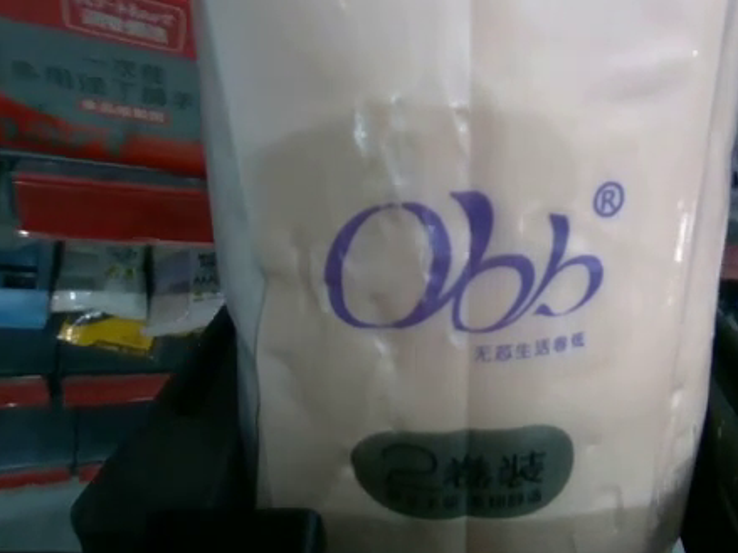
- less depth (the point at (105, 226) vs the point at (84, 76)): The point at (84, 76).
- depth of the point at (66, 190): 0.304 m.
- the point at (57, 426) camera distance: 0.952 m.
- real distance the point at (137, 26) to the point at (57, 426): 0.903 m.
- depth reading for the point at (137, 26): 0.233 m.
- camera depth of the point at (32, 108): 0.269 m.
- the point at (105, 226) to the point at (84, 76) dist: 0.094 m.
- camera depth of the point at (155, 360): 0.682 m.
